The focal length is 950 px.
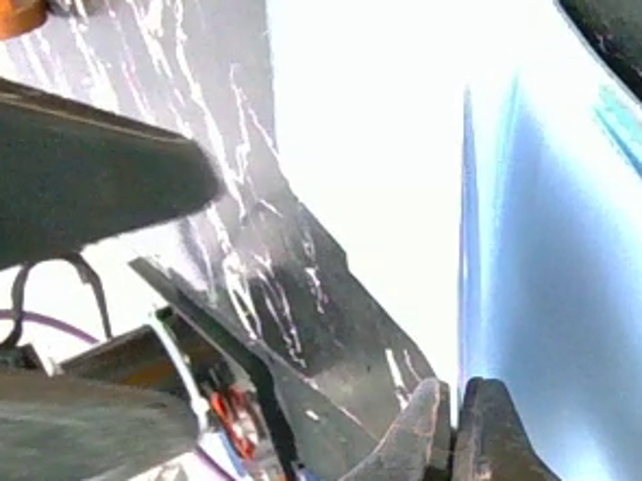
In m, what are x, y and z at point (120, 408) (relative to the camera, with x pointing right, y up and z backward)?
(-0.029, -0.025, -0.148)

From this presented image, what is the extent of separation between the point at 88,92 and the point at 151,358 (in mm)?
130

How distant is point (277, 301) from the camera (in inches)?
13.30

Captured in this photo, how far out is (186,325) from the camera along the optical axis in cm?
47.7

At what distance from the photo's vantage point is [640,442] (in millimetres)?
140

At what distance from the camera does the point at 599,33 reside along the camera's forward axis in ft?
0.427

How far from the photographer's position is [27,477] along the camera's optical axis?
0.154 m

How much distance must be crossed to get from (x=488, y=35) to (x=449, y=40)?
0.012m

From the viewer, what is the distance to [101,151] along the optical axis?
198 mm

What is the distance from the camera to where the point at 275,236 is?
0.310 m

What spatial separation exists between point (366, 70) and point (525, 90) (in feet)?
0.176

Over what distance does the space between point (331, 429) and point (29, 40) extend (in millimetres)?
332

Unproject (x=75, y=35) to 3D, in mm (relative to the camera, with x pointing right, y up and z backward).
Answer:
(-106, 91, -456)

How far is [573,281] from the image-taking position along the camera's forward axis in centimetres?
14.5

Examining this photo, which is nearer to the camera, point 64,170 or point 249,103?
point 64,170

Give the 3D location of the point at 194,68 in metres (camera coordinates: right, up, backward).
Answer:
(-0.038, 0.054, -0.313)

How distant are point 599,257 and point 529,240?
0.72 inches

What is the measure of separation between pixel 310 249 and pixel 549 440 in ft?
0.425

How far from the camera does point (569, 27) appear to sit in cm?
13.2
